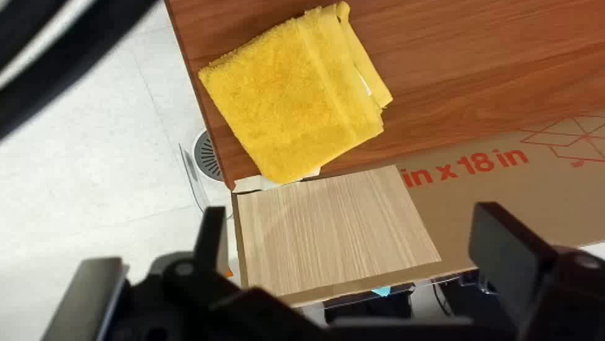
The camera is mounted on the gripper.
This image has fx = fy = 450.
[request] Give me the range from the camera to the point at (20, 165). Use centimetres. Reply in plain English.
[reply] In this image, the depth of the point at (20, 165) is roughly 141.4 cm.
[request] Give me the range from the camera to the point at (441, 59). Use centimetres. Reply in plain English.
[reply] In this image, the depth of the point at (441, 59) is roughly 53.9 cm.
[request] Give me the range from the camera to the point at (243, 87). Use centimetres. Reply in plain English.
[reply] In this image, the depth of the point at (243, 87) is roughly 50.6 cm.
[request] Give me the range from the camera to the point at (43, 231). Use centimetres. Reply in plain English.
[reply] In this image, the depth of the point at (43, 231) is roughly 158.5 cm.
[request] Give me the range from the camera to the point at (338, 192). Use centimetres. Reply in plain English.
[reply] In this image, the depth of the point at (338, 192) is roughly 60.5 cm.
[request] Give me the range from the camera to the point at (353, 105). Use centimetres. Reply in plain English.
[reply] In this image, the depth of the point at (353, 105) is roughly 51.6 cm.
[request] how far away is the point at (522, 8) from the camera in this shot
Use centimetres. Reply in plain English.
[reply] Along the camera's viewing axis, the point at (522, 8) is 51.7 cm out.
